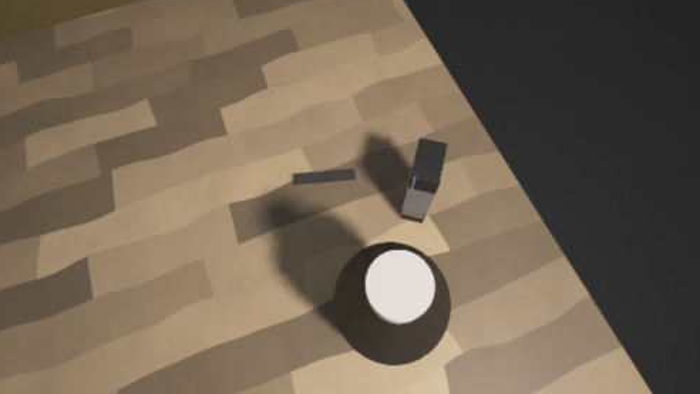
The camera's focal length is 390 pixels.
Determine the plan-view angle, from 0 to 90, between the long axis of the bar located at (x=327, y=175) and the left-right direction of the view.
4°

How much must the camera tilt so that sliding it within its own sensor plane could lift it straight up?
69°

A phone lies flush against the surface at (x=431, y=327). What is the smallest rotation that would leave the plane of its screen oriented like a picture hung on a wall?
29°

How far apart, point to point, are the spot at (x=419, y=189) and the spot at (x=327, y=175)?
117 mm

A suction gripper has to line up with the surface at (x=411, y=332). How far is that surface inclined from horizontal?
61°

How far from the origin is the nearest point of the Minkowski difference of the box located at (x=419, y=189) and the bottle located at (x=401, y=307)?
57 mm

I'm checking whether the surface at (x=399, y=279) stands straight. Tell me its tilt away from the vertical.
90°

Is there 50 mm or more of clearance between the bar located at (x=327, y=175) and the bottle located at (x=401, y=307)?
yes

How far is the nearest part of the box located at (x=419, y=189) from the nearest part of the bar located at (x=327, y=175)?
51 mm

